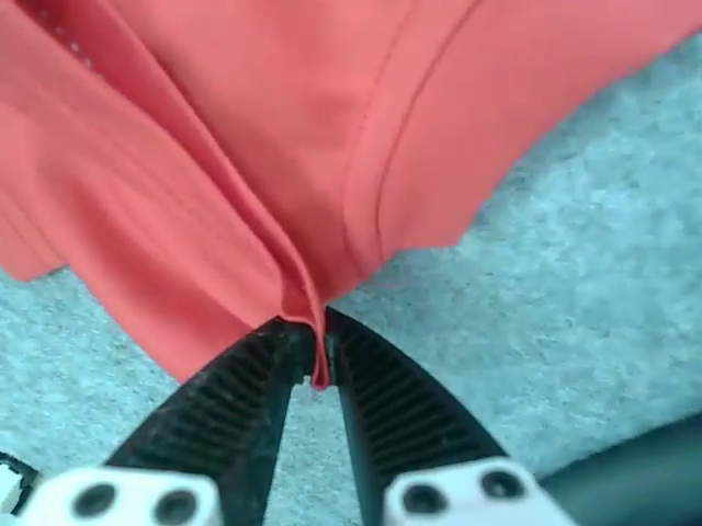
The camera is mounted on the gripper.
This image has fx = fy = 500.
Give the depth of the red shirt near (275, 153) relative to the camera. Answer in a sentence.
The estimated depth of the red shirt near (275, 153) from the camera is 4.6 inches.
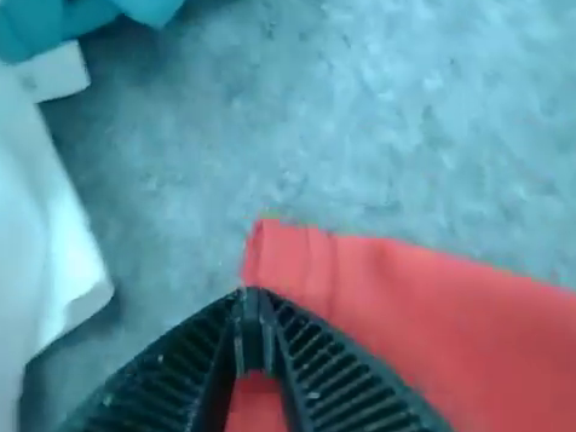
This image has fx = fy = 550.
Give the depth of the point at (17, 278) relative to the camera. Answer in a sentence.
The estimated depth of the point at (17, 278) from the camera is 4.7 inches.
